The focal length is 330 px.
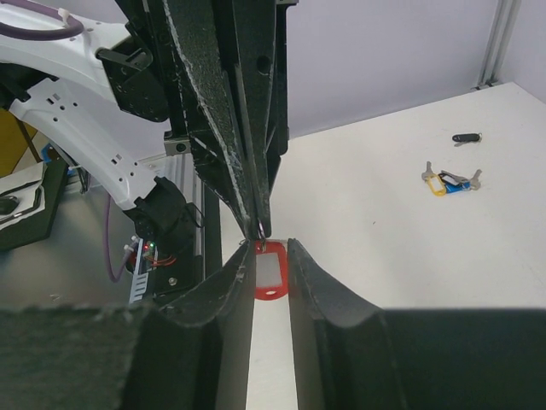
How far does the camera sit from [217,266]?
577 mm

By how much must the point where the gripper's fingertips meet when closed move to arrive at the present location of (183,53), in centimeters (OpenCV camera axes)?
(-4.0, -8.9, 0.2)

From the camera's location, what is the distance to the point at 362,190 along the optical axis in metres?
0.62

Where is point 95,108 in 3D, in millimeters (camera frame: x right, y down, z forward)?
(-391, -221, 721)

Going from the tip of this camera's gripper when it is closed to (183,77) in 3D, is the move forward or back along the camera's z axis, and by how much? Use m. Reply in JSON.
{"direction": "forward", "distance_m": 0.022}

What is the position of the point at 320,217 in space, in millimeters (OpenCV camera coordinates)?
(84, 14, 601)

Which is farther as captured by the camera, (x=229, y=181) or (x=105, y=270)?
(x=105, y=270)

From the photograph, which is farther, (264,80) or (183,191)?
(183,191)

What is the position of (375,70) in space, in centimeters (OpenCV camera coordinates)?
(23.3, -31.7, 75.6)

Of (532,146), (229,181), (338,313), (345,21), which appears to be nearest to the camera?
(338,313)

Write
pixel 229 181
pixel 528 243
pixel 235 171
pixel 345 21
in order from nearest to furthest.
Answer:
pixel 235 171 → pixel 229 181 → pixel 528 243 → pixel 345 21

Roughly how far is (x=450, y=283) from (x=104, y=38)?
509 millimetres

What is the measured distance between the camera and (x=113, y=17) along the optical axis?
0.59 m

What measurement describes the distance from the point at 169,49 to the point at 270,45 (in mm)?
54

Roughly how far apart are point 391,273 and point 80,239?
61.3 centimetres

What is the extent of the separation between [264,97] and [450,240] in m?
0.47

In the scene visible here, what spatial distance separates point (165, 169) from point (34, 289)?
1.177 ft

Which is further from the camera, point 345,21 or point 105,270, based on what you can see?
point 345,21

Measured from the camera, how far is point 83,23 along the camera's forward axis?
0.995 ft

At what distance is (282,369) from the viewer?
0.44 meters

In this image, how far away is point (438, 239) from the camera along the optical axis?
20.55 inches

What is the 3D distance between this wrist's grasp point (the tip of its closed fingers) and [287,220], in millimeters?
461

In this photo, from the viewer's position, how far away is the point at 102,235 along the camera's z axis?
0.69 metres

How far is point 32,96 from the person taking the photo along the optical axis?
39.3cm

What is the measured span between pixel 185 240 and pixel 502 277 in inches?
19.53

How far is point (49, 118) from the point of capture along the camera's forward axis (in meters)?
0.41

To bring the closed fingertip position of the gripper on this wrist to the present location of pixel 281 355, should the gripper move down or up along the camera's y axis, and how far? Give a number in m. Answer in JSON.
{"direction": "down", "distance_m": 0.182}
